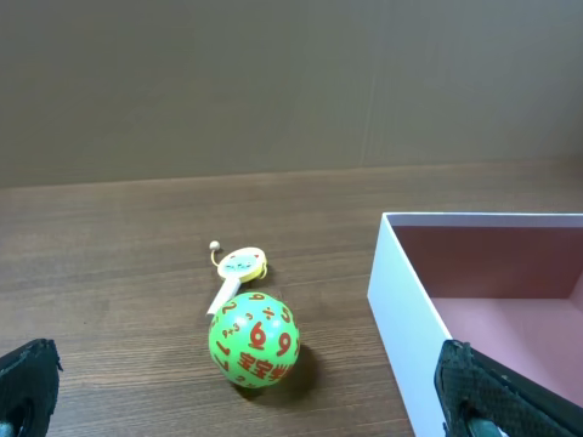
true width of the toy at (253, 331) = 6.1 centimetres.
camera range to the toy at (253, 331) = 25.7 centimetres.
